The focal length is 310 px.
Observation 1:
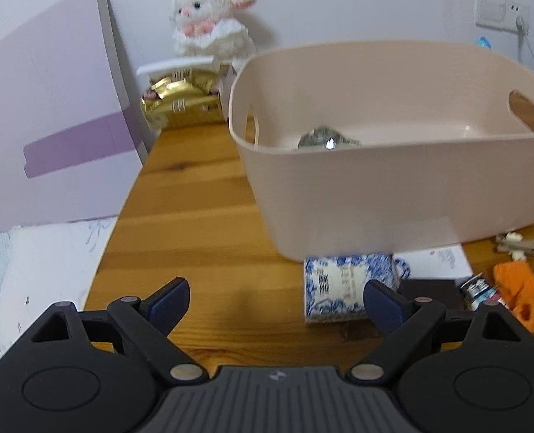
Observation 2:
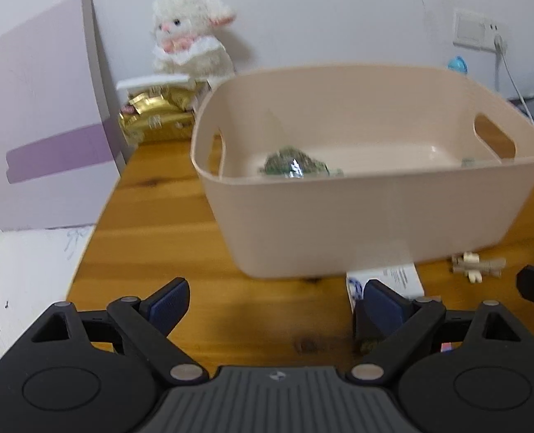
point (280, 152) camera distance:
34.2 centimetres
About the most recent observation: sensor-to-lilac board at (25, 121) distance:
53.3 centimetres
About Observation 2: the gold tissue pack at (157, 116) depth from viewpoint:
43.1 centimetres
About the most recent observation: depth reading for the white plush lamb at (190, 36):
44.7 centimetres
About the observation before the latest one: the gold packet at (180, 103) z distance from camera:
41.8 centimetres
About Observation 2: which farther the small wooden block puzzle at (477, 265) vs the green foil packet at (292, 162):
the green foil packet
